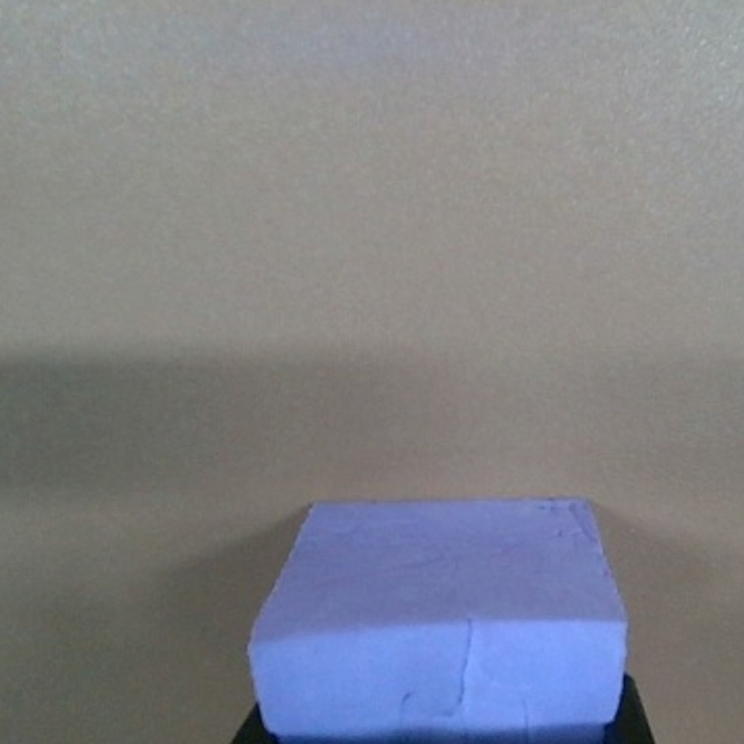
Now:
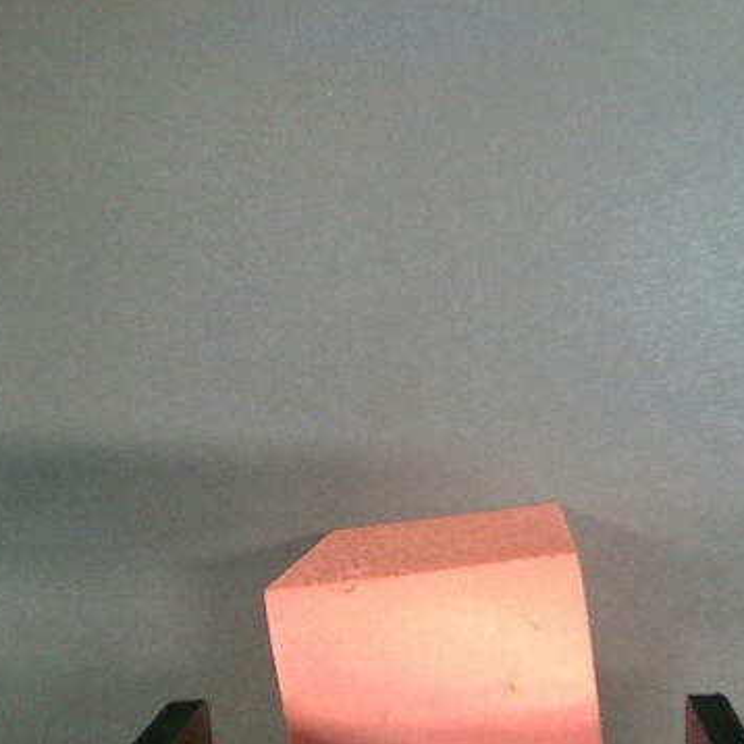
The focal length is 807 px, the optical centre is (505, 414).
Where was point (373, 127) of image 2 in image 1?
out of view
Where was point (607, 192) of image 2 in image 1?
out of view
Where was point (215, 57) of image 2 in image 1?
out of view
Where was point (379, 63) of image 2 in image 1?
out of view
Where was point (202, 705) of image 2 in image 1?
on the gripper
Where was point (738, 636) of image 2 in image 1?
out of view
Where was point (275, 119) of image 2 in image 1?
out of view
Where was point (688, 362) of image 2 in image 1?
out of view
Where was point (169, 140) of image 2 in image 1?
out of view
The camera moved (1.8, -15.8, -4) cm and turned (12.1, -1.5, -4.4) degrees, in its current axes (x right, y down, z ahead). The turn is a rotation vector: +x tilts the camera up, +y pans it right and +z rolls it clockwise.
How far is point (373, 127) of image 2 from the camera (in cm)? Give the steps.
Same point in image 1: out of view, so can't triangulate
Depth by eye ≈ 20.8 cm
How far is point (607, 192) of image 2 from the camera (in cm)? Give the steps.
Same point in image 1: out of view, so can't triangulate
Depth by eye ≈ 20.8 cm
